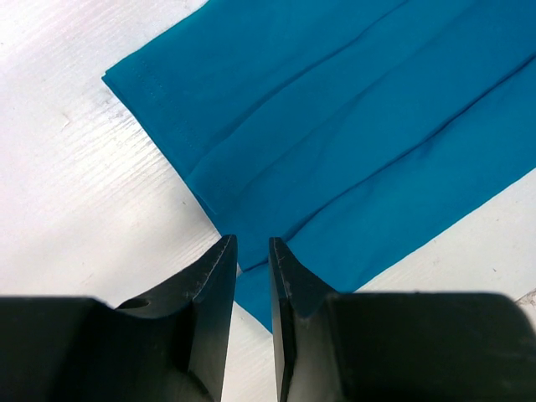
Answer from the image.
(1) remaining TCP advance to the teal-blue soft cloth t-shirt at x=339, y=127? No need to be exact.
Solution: 10 cm.
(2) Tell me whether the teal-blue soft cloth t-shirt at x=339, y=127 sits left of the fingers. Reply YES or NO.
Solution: NO.
